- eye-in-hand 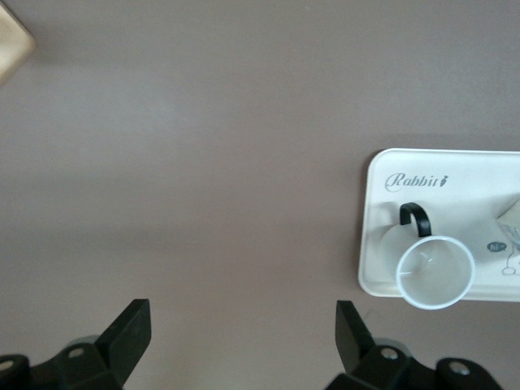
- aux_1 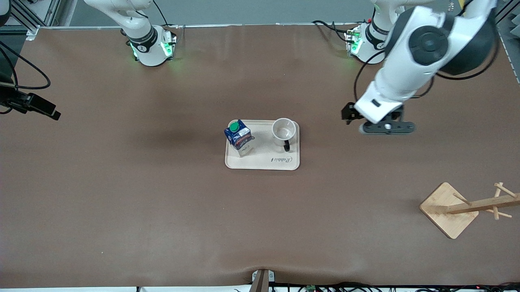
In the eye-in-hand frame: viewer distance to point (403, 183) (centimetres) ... 44.6
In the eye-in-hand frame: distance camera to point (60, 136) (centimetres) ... 45.3
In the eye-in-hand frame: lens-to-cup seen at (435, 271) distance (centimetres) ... 45.4
